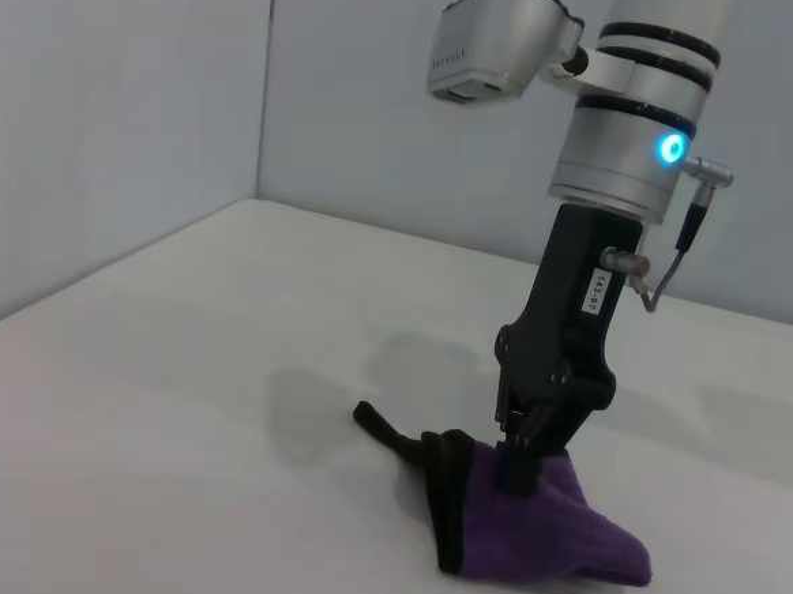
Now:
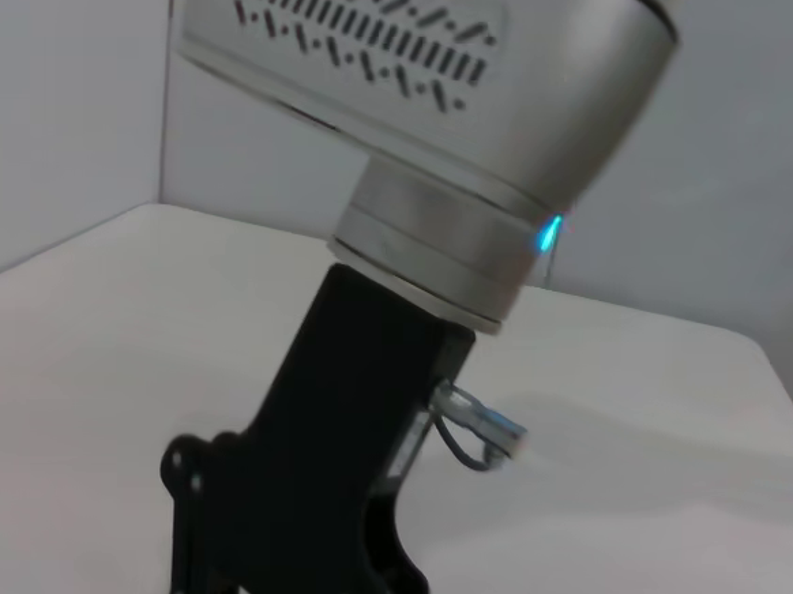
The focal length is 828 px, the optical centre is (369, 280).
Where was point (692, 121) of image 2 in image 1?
[786, 122]
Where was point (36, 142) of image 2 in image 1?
[151, 141]
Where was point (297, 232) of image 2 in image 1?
[386, 227]
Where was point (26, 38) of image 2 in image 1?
[145, 45]
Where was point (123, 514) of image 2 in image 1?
[235, 481]
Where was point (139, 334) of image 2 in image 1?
[243, 320]
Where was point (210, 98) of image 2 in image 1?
[306, 99]
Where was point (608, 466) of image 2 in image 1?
[692, 460]
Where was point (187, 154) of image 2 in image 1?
[283, 152]
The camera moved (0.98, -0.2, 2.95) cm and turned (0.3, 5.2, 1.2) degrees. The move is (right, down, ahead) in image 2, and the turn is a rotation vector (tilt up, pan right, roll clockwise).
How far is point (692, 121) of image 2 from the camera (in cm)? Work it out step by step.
Same point in image 1: (786, 122)
Lens distortion: small
Corrected for the turn = (786, 122) rotated by (-0.3, -5.2, -1.2) degrees = (692, 125)
Shift in y = 125 - 121 = 4 px, too small to triangulate
Depth by eye ≈ 71.8 cm
